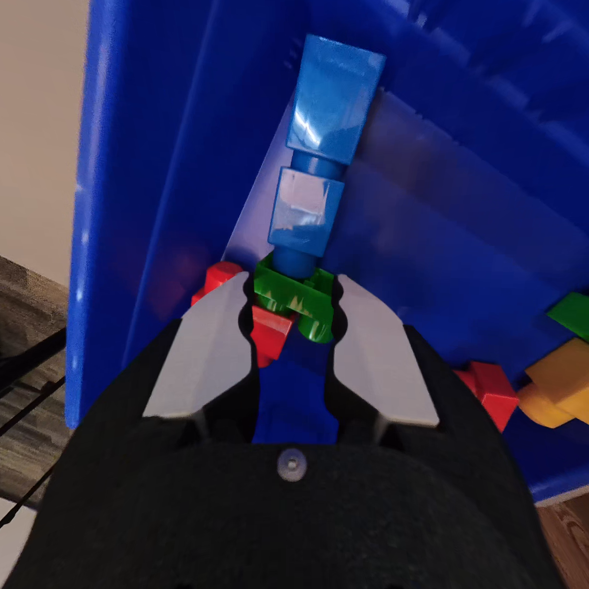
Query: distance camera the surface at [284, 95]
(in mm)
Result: Roughly 119 mm
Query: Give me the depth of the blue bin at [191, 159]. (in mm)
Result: Roughly 87 mm
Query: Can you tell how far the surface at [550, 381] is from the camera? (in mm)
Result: Roughly 162 mm
